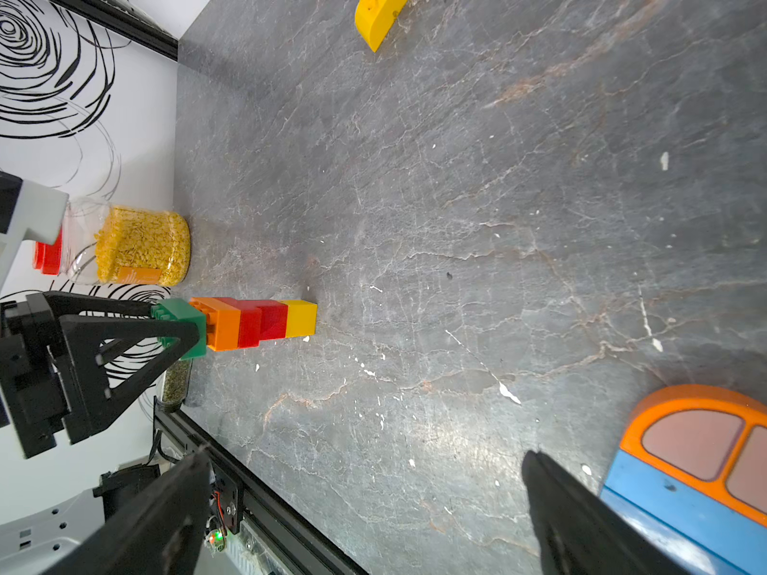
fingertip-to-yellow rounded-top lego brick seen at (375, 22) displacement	0 cm to the right, 16 cm up, 29 cm forward
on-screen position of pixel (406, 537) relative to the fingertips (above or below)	below
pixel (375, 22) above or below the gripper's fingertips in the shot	above
